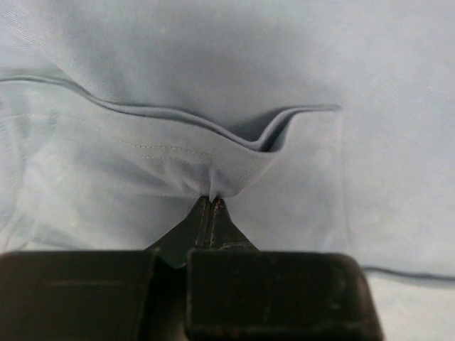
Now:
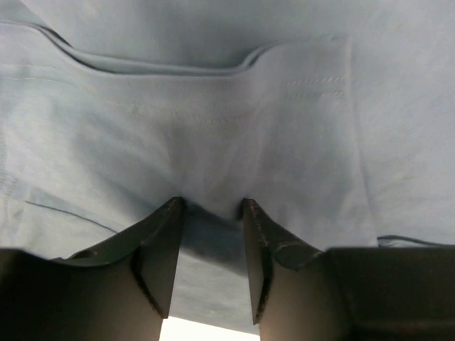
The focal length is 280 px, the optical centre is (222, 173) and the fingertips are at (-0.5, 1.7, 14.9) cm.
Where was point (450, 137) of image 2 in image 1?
[416, 189]
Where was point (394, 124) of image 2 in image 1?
[373, 176]
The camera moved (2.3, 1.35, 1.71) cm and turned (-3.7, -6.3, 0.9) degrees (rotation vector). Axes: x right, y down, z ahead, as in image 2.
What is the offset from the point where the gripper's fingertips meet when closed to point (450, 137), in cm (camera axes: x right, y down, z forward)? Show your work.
Same point in image 1: (416, 189)
Lens distortion: small
Without the rotation = (416, 189) rotated by (3.7, 6.3, -0.9) degrees = (465, 168)
Shift in y = 168 - 137 = 31 px
Pixels from centre = 168 - 173 = -5 px
Depth = (focal length × move down - pixels from centre × move ahead) / shift = (280 × 1.35 - (-5) × 1.71) / 31 = (378 - (-8.55)) / 31 = 386.55 / 31 = 12.5 cm
Right of the camera = (x - centre x) × depth / focal length = (450 - 222) × 12.5 / 280 = 10.2 cm
Down from the camera = (y - centre y) × depth / focal length = (137 - 173) × 12.5 / 280 = -1.6 cm
From the fingertips = (right, down, depth) - fingertips = (10.2, -1.6, 12.5) - (-0.5, 1.7, 14.9) = (10.7, -3.3, -2.4) cm
Between the fingers? no
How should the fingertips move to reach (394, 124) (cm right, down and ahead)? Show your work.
Same point in image 1: (373, 176)
Lens distortion: small
Without the rotation = (373, 176) rotated by (3.7, 6.3, -0.9) degrees = (416, 155)
Shift in y = 155 - 124 = 31 px
Pixels from centre = 155 - 173 = -18 px
Depth = (focal length × move down - pixels from centre × move ahead) / shift = (280 × 1.35 - (-18) × 1.71) / 31 = (378 - (-30.78)) / 31 = 408.78 / 31 = 13.2 cm
Right of the camera = (x - centre x) × depth / focal length = (394 - 222) × 13.2 / 280 = 8.1 cm
Down from the camera = (y - centre y) × depth / focal length = (124 - 173) × 13.2 / 280 = -2.3 cm
From the fingertips = (right, down, depth) - fingertips = (8.1, -2.3, 13.2) - (-0.5, 1.7, 14.9) = (8.6, -4.0, -1.7) cm
Between the fingers? no
